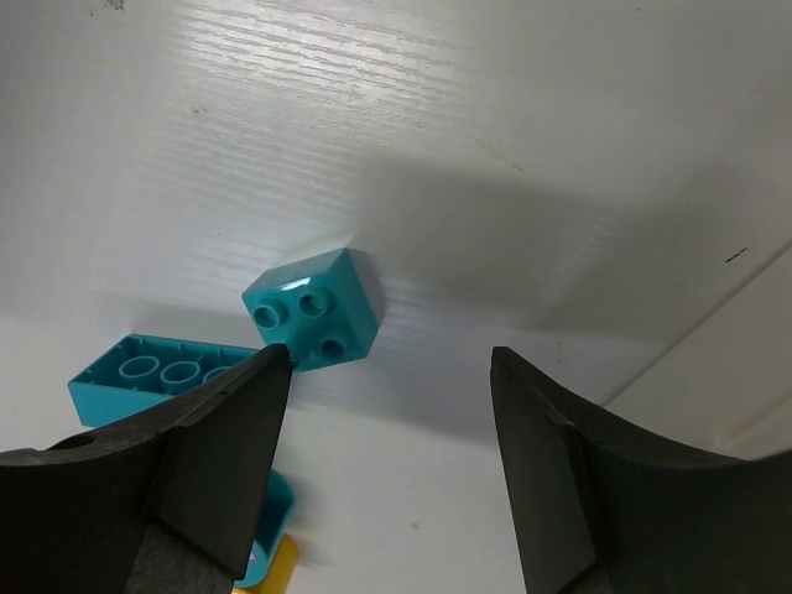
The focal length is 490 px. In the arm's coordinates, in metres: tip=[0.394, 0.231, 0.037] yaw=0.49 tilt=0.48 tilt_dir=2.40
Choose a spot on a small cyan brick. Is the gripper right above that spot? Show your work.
Small cyan brick: pixel (312, 311)
Where the gripper would land: (400, 324)
Offset right in the picture ≈ -0.022 m
Offset up in the picture ≈ 0.015 m
Picture right, in the arm's axes = (cos(yaw), sin(yaw)) = (cos(0.49), sin(0.49)) = (0.882, 0.471)
Picture up, in the arm's axes = (-sin(yaw), cos(yaw)) = (-0.471, 0.882)
Move = offset right × picture right + offset up × picture up = -0.022 × (0.882, 0.471) + 0.015 × (-0.471, 0.882) = (-0.026, 0.003) m
Target = tip + move = (0.394, 0.231) + (-0.026, 0.003) = (0.368, 0.234) m
Distance to move = √((-0.026)² + 0.003²) = 0.026 m
Lined up (within 0.02 m)? 0.026 ≥ 0.02, so no
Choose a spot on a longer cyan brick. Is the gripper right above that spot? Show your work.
Longer cyan brick: pixel (162, 375)
Where the gripper would land: (400, 324)
Offset right in the picture ≈ -0.080 m
Offset up in the picture ≈ -0.015 m
Picture right, in the arm's axes = (cos(yaw), sin(yaw)) = (cos(0.49), sin(0.49)) = (0.882, 0.471)
Picture up, in the arm's axes = (-sin(yaw), cos(yaw)) = (-0.471, 0.882)
Move = offset right × picture right + offset up × picture up = -0.080 × (0.882, 0.471) + (-0.015) × (-0.471, 0.882) = (-0.063, -0.051) m
Target = tip + move = (0.394, 0.231) + (-0.063, -0.051) = (0.331, 0.180) m
Distance to move = √((-0.063)² + (-0.051)²) = 0.081 m
Lined up (within 0.02 m)? 0.081 ≥ 0.02, so no
